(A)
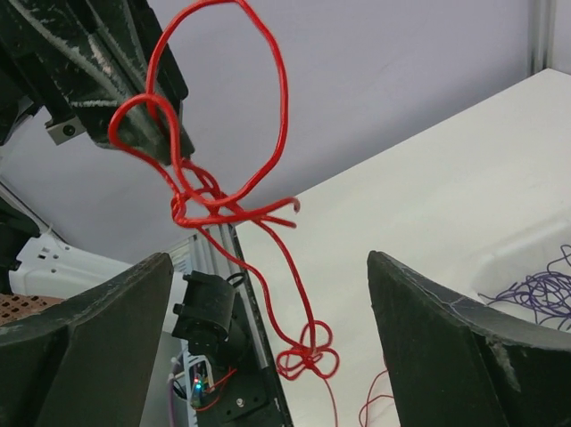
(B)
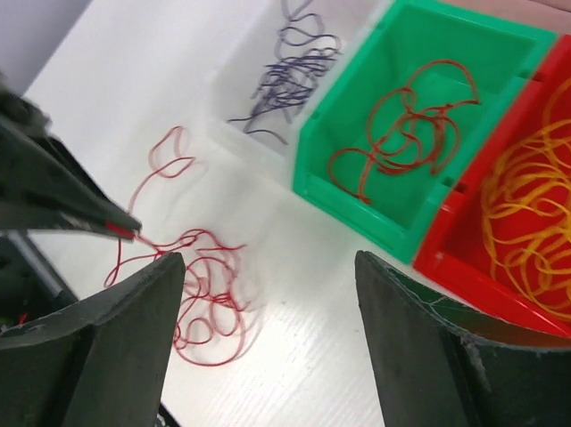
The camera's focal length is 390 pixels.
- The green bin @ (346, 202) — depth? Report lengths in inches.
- 12.3 in
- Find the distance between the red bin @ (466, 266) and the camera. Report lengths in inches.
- 10.6 in
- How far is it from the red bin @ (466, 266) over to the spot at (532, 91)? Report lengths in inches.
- 4.8 in
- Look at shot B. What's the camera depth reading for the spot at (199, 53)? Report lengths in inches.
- 19.1 in
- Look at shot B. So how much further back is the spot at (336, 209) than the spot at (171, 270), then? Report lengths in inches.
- 7.7 in
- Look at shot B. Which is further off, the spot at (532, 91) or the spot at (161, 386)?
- The spot at (532, 91)
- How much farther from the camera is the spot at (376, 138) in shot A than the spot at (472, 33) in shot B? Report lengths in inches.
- 20.5 in
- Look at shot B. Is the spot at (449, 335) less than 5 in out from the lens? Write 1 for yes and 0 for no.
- 1
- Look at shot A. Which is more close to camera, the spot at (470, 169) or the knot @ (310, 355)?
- The knot @ (310, 355)
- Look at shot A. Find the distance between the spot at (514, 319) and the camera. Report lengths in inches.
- 3.4 in
